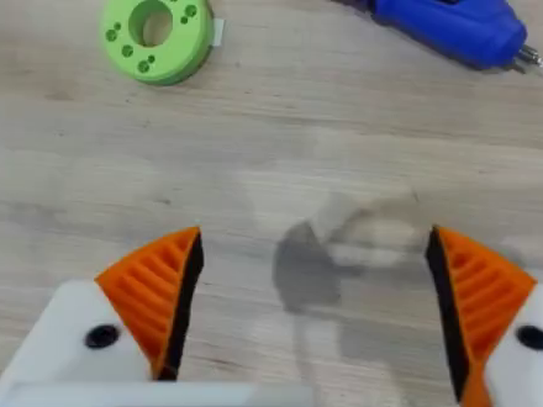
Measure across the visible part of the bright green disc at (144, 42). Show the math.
Physical size ≈ 8.6 cm
Endpoints: (104, 42), (210, 42)
Size in the image = 210 − 104 = 106 px
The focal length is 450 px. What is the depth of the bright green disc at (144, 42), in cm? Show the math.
Distance from the camera = focal length × physical size ÷ size in the image = 450 × 8.6 ÷ 106 = 36.5 cm
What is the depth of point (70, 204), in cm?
39.1
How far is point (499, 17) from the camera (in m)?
0.296
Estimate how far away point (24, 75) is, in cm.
39.7
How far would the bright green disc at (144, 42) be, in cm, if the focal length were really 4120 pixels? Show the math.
Distance from the camera = focal length × physical size ÷ size in the image = 4120 × 8.6 ÷ 106 = 334.3 cm
